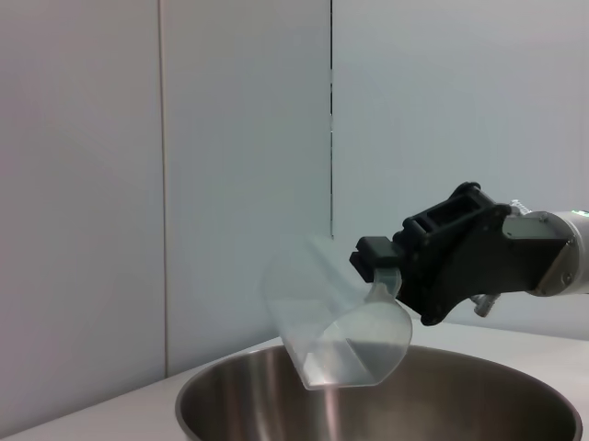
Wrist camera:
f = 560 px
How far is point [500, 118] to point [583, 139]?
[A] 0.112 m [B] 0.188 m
A
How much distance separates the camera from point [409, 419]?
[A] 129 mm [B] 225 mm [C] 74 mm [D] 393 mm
D
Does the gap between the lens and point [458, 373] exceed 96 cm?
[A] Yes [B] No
B
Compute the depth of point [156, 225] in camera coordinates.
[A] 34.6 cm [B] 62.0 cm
B
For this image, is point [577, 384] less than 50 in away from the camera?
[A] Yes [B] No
A
